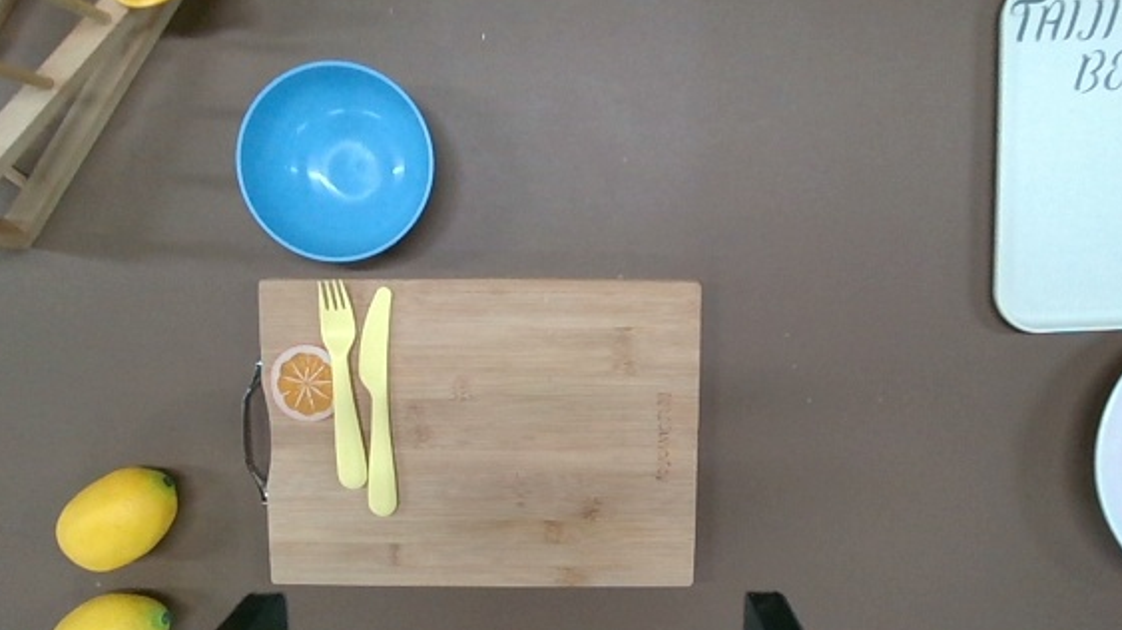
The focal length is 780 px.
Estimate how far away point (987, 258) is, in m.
0.585
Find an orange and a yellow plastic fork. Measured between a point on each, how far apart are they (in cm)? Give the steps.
Orange: at (301, 369), depth: about 57.3 cm
Yellow plastic fork: at (335, 304), depth: about 56.7 cm
Gap across the image: about 5.6 cm
Depth gap = 57.3 - 56.7 = 0.6 cm
Distance = sqrt(gap across the image^2 + depth gap^2) = sqrt(5.6^2 + 0.6^2) = 5.6 cm
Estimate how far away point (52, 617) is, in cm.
60.7
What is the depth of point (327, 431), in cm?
58.1
